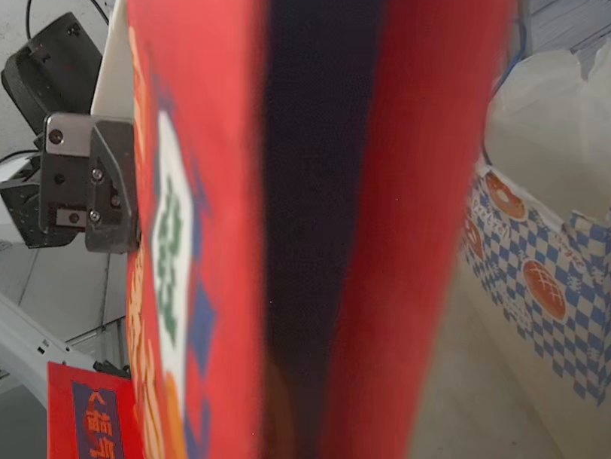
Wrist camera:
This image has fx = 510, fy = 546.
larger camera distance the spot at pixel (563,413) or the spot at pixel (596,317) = spot at pixel (563,413)
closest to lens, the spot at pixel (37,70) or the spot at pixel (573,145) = spot at pixel (37,70)
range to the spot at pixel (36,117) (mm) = 304
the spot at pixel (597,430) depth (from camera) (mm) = 495
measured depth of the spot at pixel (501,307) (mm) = 556
